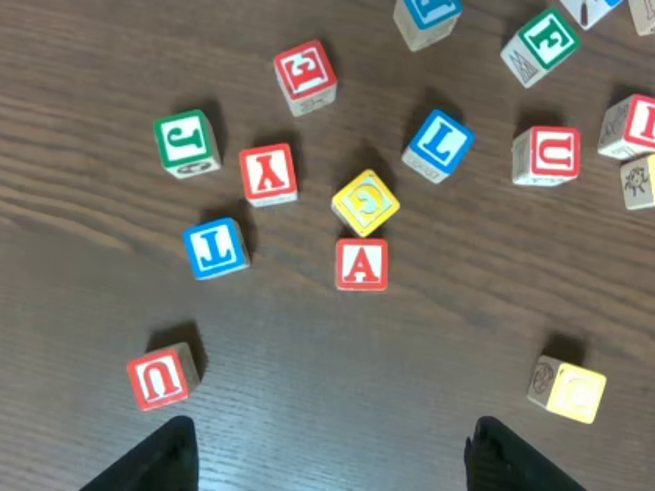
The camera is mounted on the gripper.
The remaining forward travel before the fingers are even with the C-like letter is 0.233 m.
